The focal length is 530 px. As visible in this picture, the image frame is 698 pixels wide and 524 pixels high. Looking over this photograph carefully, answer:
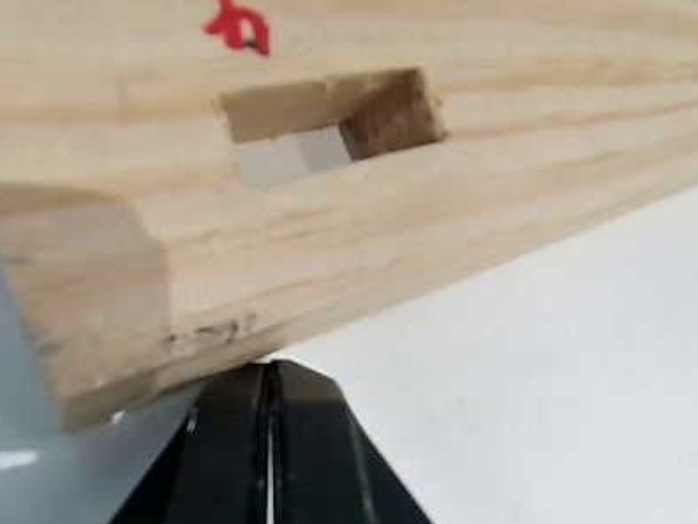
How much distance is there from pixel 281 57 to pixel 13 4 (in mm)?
39

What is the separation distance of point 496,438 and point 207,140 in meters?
0.082

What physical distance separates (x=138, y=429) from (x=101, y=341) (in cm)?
2.2

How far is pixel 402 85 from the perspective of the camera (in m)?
0.107

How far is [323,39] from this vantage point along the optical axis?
0.096m

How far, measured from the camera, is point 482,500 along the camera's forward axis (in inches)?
4.21

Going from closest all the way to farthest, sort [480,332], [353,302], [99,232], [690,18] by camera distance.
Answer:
[99,232]
[353,302]
[480,332]
[690,18]

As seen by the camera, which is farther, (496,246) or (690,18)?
(690,18)

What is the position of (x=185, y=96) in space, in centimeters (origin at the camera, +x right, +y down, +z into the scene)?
(-2.4, -2.4, 8.1)

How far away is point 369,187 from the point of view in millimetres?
91

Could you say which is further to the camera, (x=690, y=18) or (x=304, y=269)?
(x=690, y=18)

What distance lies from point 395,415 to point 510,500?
32 millimetres

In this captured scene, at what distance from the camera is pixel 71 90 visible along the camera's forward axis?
72 millimetres

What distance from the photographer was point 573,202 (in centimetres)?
11.9

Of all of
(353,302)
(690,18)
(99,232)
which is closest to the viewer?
(99,232)

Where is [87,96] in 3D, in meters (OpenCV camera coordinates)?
(-0.036, -0.023, 0.073)

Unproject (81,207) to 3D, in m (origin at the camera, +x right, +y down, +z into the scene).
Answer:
(-0.035, -0.007, 0.068)

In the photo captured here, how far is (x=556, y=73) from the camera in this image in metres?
0.126

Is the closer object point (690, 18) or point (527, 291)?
point (527, 291)

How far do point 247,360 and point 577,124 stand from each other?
86 mm

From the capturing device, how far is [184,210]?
0.075 metres

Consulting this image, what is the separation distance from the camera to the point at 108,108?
0.074 m
